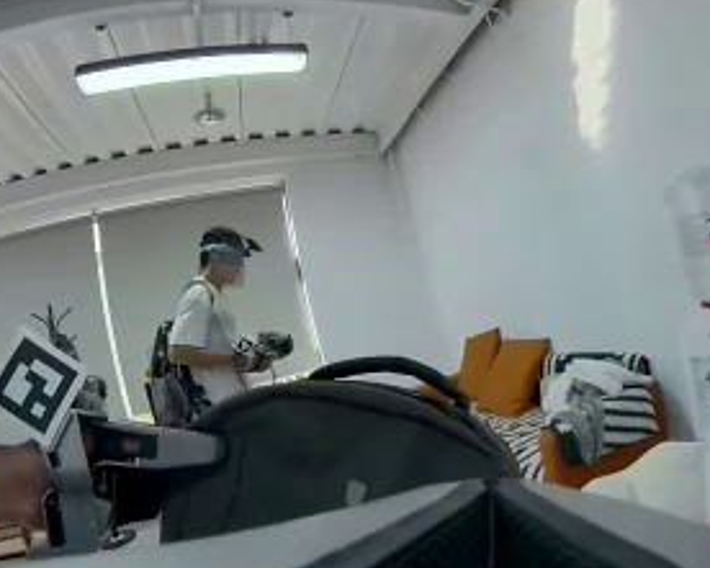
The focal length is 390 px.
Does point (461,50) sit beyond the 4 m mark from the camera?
no
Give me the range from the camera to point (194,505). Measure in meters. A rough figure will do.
From the viewpoint of this photo, point (194,505) is 0.33 m away.
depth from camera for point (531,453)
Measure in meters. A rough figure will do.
The camera sees point (531,453) at a depth of 1.39 m.
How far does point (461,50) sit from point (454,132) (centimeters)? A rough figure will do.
A straight line from point (454,132) to point (461,50) would be 57 cm long.
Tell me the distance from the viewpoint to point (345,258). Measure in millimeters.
In this image, the depth of point (345,258) is roughly 3561 mm.
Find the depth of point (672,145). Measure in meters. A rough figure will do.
The depth of point (672,145) is 1.06 m.
